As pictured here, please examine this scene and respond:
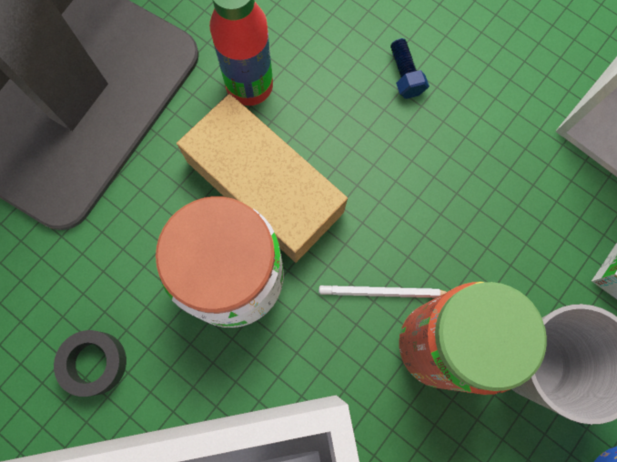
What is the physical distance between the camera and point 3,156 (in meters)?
0.488

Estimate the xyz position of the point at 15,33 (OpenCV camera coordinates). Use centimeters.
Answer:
(-20.0, -13.5, 37.8)

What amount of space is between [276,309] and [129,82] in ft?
0.813

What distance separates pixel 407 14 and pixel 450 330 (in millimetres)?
341

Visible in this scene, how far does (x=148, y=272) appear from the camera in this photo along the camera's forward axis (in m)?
0.474

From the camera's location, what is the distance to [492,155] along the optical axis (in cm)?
50.3

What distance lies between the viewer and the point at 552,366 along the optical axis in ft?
1.488

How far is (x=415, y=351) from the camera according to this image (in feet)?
1.289

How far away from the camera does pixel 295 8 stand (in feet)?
1.767

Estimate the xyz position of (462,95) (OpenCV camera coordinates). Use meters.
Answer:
(0.145, -0.127, 0.518)

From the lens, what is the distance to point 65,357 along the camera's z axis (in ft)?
1.434

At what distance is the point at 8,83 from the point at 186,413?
1.110 ft

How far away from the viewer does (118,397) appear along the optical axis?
448 millimetres

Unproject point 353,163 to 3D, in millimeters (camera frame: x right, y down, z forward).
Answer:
(41, -61, 500)

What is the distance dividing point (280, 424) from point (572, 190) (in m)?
0.340

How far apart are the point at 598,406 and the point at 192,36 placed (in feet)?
1.524

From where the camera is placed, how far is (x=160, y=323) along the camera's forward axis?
18.24 inches
